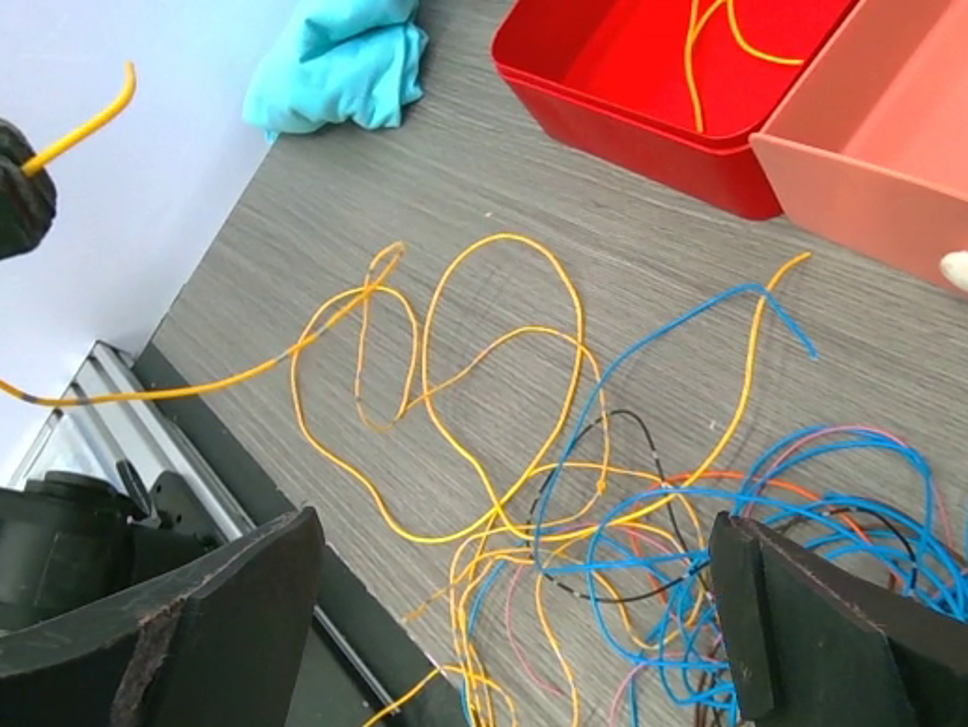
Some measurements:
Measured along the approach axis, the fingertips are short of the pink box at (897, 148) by 22.1cm.
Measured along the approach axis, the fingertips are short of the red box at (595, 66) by 36.4cm.
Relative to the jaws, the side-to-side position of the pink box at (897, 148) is 16.2cm to the right.
